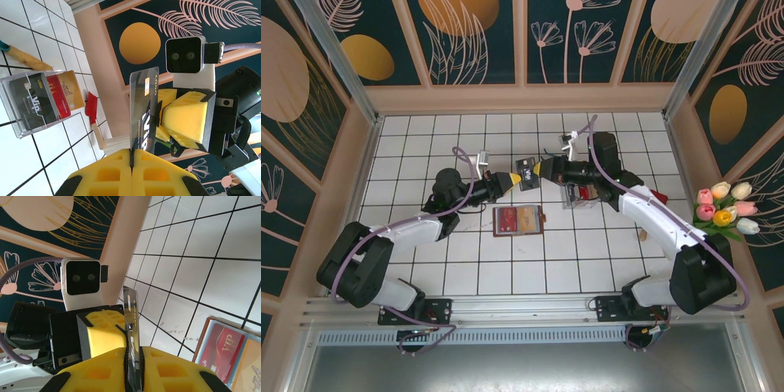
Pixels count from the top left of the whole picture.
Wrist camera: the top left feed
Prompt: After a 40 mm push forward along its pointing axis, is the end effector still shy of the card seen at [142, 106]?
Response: Nope

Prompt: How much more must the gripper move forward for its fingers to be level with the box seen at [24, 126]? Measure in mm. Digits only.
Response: 159

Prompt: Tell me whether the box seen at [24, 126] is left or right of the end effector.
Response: left

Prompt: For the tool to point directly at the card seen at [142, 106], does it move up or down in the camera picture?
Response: up

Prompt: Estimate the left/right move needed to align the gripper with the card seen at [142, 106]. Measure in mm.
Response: right 7

